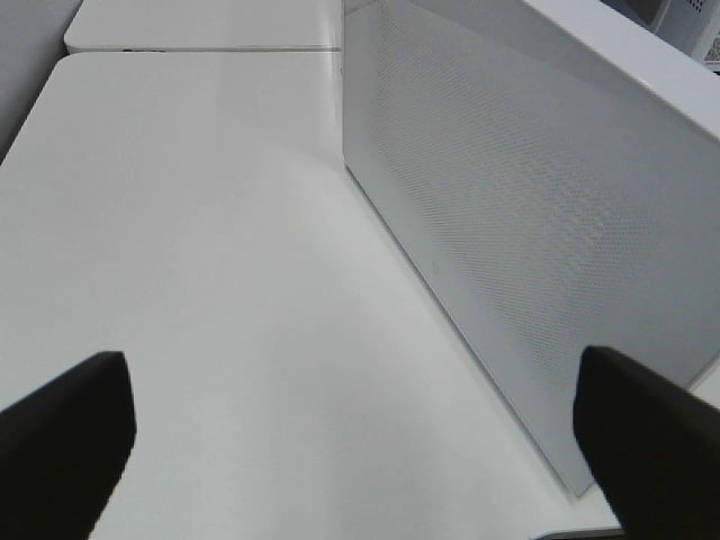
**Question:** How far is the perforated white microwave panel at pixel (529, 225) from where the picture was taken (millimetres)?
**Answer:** 285

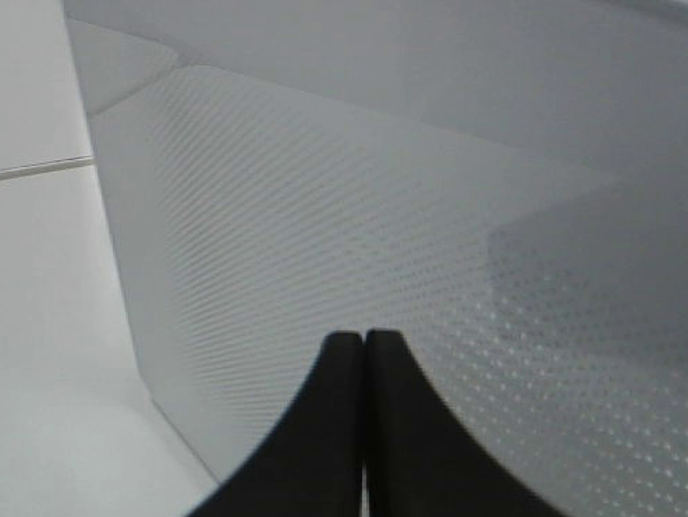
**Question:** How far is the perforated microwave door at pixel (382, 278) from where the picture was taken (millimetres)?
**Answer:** 146

